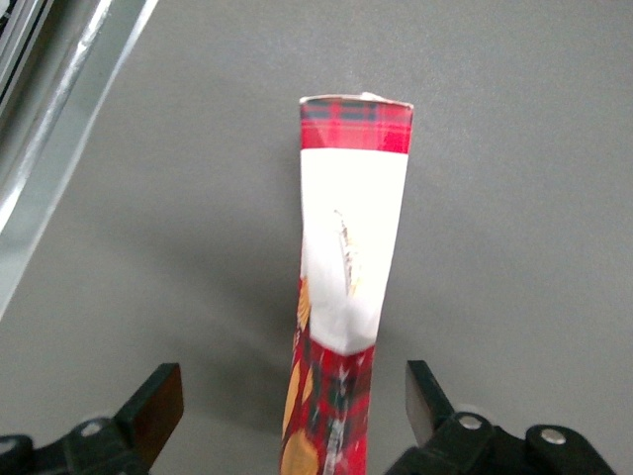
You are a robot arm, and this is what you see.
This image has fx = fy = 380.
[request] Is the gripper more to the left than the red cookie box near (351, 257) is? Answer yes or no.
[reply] Yes
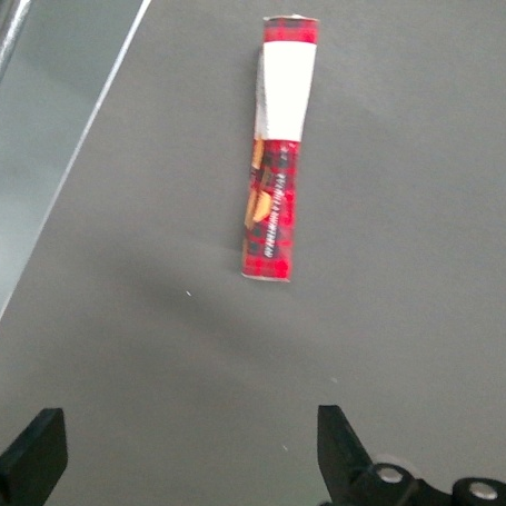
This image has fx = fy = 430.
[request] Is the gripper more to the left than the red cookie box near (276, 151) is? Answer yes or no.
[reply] Yes
